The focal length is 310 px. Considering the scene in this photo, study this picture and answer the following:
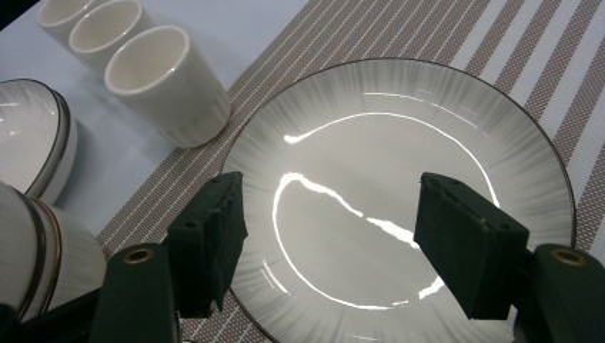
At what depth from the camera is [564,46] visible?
0.214 meters

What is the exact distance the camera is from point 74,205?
251 millimetres

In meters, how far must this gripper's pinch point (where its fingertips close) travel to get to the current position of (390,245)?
0.085

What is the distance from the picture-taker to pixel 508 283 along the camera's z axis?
0.068m

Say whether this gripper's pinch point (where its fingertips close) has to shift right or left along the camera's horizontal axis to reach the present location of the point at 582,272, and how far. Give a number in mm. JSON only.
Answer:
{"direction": "right", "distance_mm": 45}

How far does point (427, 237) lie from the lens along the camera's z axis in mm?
95

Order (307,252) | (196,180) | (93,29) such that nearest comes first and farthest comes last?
(307,252) → (196,180) → (93,29)

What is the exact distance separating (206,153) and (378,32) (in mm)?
176

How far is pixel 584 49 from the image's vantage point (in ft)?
0.690

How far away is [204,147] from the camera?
0.809ft

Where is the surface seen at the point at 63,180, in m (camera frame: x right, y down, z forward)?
(-0.185, 0.007, 0.239)

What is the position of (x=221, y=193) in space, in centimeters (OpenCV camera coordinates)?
(-2.2, 0.6, 8.5)

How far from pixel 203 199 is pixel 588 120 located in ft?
0.753

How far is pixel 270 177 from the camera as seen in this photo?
0.676 ft

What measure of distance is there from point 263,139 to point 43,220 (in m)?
0.127

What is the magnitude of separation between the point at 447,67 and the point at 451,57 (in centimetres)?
5.5

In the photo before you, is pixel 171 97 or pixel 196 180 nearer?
pixel 171 97

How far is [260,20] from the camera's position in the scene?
1.007ft

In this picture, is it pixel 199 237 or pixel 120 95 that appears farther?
pixel 120 95

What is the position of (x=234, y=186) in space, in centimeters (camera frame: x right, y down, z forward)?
(-2.0, 0.4, 9.4)

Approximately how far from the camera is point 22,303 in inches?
5.14

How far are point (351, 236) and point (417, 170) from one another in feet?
0.192

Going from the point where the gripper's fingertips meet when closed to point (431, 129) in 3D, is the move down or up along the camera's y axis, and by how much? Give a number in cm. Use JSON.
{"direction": "up", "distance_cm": 3.4}

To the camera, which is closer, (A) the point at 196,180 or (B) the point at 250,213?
(B) the point at 250,213

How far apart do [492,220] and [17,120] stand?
393mm

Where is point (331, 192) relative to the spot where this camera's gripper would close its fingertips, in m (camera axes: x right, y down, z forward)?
(0.010, 0.007, 0.087)

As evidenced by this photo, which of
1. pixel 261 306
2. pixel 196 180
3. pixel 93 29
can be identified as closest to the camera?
pixel 261 306
